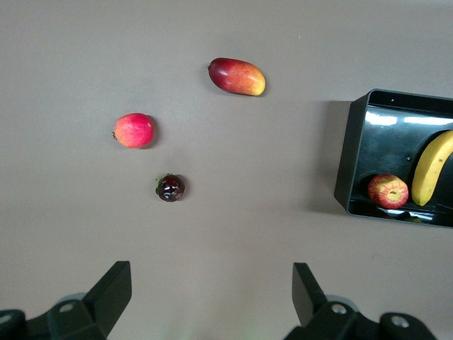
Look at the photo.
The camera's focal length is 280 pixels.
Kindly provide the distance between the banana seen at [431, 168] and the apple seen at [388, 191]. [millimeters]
Around 112 mm.
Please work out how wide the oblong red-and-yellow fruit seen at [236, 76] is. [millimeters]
Around 66 mm.
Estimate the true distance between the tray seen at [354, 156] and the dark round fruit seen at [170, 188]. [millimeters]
Around 380 mm.
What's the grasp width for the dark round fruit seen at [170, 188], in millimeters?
Around 58 mm.
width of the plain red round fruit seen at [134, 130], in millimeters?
Around 80 mm.
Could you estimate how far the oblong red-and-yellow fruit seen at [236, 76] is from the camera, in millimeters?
Around 547 mm.
